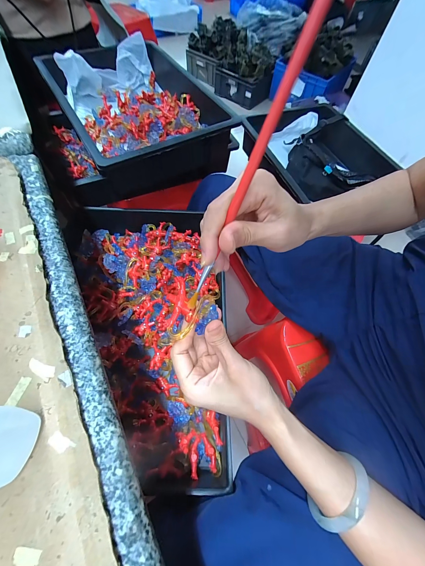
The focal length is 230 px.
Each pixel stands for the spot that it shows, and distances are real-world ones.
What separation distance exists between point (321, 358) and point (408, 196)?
299 millimetres

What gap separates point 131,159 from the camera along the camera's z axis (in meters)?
0.431

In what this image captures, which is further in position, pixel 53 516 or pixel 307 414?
pixel 307 414

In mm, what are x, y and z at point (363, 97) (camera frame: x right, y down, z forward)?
(805, -988, 1247)

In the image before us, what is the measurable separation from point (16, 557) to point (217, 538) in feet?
0.579

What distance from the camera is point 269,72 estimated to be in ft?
5.551

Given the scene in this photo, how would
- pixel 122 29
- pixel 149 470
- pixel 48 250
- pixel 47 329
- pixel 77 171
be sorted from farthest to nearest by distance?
pixel 122 29, pixel 77 171, pixel 149 470, pixel 48 250, pixel 47 329

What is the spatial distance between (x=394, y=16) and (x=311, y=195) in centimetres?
110.6

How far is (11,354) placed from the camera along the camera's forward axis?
0.617ft

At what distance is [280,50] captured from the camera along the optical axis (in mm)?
1790

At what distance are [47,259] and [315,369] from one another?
454 mm

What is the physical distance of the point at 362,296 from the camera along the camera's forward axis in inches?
14.49

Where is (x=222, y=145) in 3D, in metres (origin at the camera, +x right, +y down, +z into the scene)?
(0.021, -0.301, 0.514)

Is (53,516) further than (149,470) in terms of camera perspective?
No

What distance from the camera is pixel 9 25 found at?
2.550ft

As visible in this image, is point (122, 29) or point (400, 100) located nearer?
point (122, 29)

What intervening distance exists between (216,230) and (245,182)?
0.039 meters

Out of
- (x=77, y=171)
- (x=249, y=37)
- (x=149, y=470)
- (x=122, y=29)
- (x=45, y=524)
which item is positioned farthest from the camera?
(x=249, y=37)

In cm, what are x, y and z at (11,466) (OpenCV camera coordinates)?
(-12.4, 11.3, 14.4)

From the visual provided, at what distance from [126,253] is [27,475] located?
36.9 centimetres

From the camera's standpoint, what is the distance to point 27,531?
14.1 cm

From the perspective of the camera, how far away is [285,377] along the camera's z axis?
47.3cm

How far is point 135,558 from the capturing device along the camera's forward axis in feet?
0.479
